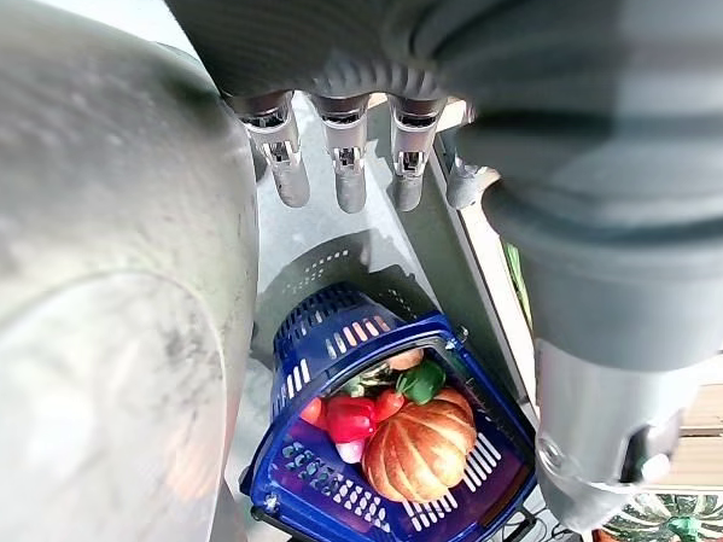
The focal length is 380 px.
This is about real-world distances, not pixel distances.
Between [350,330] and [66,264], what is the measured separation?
0.411 meters

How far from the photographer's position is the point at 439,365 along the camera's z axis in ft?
2.027

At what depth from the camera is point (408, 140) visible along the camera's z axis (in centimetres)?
14.7

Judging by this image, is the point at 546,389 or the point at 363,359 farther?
the point at 363,359

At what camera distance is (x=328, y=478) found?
0.570m

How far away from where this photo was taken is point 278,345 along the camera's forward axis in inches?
25.66

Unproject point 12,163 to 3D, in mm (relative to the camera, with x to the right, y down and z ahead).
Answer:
(-74, -23, 85)

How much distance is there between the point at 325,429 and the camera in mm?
634

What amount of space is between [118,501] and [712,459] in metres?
0.622

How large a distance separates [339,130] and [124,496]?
12.6 cm

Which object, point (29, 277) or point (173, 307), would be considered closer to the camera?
point (29, 277)

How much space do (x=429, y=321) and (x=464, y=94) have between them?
39.3 cm

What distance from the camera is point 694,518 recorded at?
481 mm

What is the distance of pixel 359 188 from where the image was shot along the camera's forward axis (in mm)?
180

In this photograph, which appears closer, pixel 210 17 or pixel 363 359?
pixel 210 17

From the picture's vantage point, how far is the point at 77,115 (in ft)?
0.332

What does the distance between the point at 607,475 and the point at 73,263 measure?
0.122m

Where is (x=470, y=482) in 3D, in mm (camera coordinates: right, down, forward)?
(200, 390, 668)

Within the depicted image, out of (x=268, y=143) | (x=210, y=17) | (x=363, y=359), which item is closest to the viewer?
(x=210, y=17)

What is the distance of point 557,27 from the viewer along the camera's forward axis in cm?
4.2

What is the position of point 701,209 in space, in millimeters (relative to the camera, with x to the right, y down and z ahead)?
(39, -7, 43)

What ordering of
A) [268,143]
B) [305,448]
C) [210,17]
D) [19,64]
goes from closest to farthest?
[210,17] < [19,64] < [268,143] < [305,448]

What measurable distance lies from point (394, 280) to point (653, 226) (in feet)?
2.325
